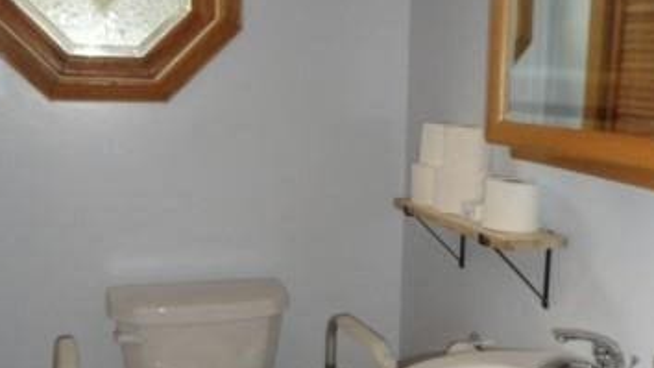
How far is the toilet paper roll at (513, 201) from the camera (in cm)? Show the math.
Edge pixels: (481, 206), (539, 206)
Real size ≈ 11.5 cm
Apparent size = 539 - 481 = 58 px
Focal length ≈ 780 px
Distance from the camera = focal length × real size / apparent size = 780 × 11.5 / 58 = 154.7 cm
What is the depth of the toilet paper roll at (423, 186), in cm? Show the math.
Edge pixels: (424, 163), (422, 205)
Real size ≈ 10.0 cm
Apparent size = √((424 - 422)² + (205 - 163)²) = 42 px
Distance from the camera = focal length × real size / apparent size = 780 × 10.0 / 42 = 185.7 cm
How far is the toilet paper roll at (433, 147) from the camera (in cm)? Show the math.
Edge pixels: (433, 122), (430, 166)
Real size ≈ 10.2 cm
Apparent size = √((433 - 430)² + (166 - 122)²) = 44 px
Distance from the camera = focal length × real size / apparent size = 780 × 10.2 / 44 = 180.8 cm
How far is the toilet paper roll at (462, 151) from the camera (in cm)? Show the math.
Edge pixels: (465, 125), (465, 168)
Real size ≈ 9.5 cm
Apparent size = 168 - 125 = 43 px
Distance from the camera = focal length × real size / apparent size = 780 × 9.5 / 43 = 172.3 cm
